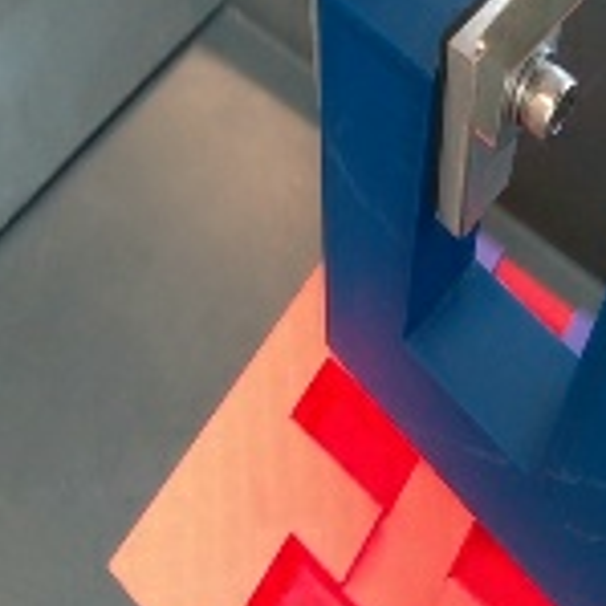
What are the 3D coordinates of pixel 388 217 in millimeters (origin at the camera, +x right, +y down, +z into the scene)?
(20, -15, 144)

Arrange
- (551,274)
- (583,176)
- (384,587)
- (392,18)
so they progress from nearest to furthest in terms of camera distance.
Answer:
(392,18) → (384,587) → (583,176) → (551,274)

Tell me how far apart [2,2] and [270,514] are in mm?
340

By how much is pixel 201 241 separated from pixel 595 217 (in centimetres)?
26.9

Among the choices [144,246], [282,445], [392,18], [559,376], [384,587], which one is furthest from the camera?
[144,246]

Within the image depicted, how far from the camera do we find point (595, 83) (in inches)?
13.90

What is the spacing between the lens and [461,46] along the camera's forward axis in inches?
4.32

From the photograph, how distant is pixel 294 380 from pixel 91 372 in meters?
0.150

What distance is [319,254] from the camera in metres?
0.442

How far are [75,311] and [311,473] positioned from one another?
0.202m

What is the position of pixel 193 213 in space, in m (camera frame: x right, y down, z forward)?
(-0.077, -0.048, 0.464)

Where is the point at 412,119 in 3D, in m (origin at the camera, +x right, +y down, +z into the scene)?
(0.022, -0.027, 0.123)

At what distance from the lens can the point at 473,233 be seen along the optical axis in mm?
164

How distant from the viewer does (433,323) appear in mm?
169

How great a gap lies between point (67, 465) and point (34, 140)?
0.605ft

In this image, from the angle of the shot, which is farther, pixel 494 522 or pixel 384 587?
pixel 384 587

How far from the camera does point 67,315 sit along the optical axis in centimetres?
44.2

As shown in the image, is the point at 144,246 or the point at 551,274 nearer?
the point at 551,274

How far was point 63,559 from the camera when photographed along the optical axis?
0.380 m

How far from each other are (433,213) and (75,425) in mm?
326

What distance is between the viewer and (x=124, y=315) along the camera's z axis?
43.7 cm

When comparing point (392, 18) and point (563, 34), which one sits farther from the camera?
point (563, 34)

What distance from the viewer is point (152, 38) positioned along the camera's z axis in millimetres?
513
